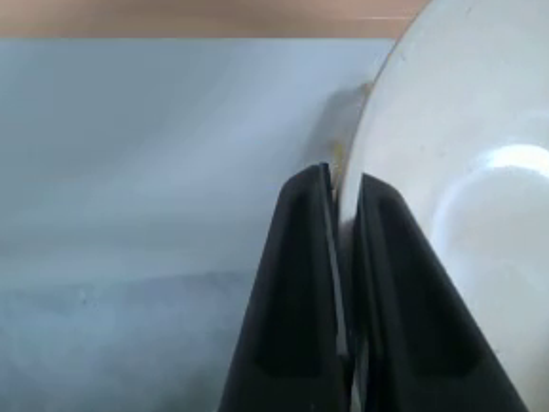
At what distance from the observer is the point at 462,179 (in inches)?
6.68

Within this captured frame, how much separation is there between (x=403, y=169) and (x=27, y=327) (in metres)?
0.848

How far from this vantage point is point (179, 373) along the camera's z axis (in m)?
0.918

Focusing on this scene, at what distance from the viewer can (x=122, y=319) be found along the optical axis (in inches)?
36.10

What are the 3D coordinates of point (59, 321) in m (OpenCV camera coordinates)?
(-0.310, 0.167, 0.897)

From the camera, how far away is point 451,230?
17.1 cm

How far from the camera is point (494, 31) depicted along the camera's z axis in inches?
5.64

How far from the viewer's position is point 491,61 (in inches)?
5.90

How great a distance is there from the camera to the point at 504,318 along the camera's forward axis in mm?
175

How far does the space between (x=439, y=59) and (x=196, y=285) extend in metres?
0.838

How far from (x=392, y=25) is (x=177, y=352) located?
0.773 meters

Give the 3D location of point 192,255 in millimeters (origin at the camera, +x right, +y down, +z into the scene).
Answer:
(-95, 57, 717)

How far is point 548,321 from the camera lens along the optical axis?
0.584 feet

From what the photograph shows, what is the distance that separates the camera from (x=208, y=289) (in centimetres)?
95.2

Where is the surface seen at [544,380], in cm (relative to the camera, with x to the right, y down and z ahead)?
(7.8, 5.0, 17.4)
